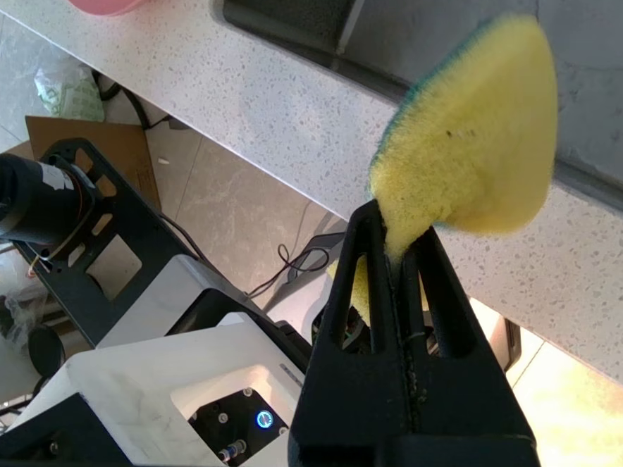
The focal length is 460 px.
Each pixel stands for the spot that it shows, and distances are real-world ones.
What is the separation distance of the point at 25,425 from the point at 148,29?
380mm

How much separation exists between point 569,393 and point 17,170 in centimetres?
121.9

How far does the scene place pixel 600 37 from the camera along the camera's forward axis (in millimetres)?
434

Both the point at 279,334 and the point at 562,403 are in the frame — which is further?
the point at 562,403

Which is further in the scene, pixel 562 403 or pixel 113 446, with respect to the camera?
pixel 562 403

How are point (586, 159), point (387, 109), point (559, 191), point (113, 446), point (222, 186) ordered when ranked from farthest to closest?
point (222, 186) > point (586, 159) > point (387, 109) > point (559, 191) > point (113, 446)

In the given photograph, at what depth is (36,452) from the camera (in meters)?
0.22

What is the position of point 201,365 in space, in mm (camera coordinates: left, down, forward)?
(78, 94, 328)

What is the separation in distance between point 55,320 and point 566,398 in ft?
5.38

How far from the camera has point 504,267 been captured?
314 mm

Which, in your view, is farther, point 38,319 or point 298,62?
point 38,319

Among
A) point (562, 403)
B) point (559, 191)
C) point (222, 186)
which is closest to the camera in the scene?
point (559, 191)

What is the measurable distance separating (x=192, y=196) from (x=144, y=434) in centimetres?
148.1

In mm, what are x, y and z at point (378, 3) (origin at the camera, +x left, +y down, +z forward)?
(-82, -283, 553)

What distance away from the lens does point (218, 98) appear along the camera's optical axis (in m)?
0.43

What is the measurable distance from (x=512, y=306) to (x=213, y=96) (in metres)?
0.32

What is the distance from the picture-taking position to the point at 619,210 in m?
0.28

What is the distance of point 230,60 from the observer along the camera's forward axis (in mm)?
414

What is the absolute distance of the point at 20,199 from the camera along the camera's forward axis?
0.46 meters

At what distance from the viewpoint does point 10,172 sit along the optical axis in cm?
45.2

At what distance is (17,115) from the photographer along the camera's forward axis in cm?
207.1

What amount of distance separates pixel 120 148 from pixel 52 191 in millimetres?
1248

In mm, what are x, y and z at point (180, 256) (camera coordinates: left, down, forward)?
(137, 24, 489)
